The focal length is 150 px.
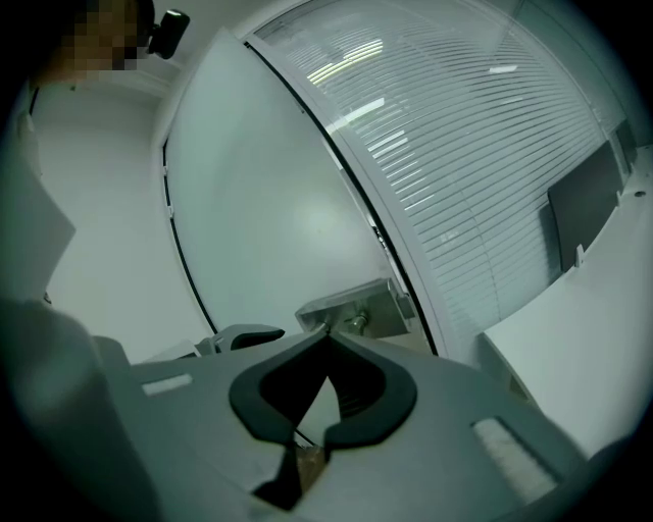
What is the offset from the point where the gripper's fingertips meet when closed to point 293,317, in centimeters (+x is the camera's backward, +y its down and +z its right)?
(-35.0, 13.3, -10.0)

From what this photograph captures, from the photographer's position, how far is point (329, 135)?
314mm

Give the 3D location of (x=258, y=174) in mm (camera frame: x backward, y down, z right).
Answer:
(-410, -252, -209)

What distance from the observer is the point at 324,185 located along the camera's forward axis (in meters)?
0.36

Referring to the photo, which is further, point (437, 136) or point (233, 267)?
point (233, 267)

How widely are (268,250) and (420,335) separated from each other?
1.607 feet

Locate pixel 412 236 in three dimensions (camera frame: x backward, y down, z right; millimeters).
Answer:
(-299, -47, 179)

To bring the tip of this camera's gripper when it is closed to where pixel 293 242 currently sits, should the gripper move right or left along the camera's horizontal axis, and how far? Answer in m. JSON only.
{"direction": "left", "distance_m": 0.087}

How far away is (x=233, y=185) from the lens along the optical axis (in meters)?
0.45

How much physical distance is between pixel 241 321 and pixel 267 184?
1.688 feet

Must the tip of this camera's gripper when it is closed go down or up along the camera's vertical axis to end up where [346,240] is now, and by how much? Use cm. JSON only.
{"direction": "up", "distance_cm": 9.7}

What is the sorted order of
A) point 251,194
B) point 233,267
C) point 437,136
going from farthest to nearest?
point 233,267
point 251,194
point 437,136

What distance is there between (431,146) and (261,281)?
0.59 meters

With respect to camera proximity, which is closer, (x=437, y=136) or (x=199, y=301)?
(x=437, y=136)

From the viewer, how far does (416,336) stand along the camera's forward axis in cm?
35.1

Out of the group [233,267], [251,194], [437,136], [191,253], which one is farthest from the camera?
[191,253]

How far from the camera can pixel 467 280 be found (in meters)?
0.28

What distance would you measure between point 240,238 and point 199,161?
0.44 metres

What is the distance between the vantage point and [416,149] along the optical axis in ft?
0.89

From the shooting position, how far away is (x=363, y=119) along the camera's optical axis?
0.947 feet

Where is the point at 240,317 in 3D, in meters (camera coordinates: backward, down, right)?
(-0.536, 0.234, -0.343)

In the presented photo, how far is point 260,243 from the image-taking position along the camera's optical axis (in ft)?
1.46

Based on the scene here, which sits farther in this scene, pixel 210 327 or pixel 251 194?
pixel 210 327

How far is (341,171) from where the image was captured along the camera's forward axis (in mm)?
344

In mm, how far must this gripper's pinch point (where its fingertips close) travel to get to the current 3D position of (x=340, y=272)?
285

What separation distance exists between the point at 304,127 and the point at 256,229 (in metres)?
0.33

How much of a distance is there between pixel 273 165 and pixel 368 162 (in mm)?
267
